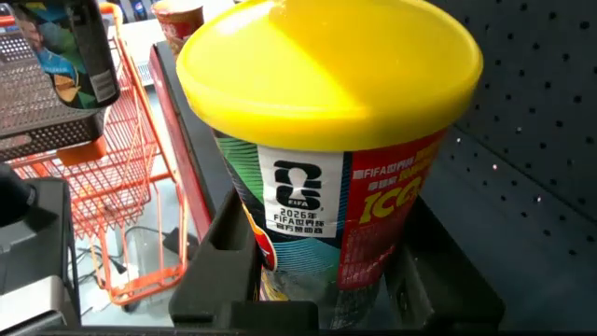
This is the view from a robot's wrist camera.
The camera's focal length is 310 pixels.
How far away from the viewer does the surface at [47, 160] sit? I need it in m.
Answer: 0.630
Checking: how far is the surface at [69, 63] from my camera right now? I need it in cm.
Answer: 30.8
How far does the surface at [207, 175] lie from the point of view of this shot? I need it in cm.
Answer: 40.6
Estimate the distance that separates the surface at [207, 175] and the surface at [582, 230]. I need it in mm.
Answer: 401
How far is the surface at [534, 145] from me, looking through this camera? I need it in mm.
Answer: 302
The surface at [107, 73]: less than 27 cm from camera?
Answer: No
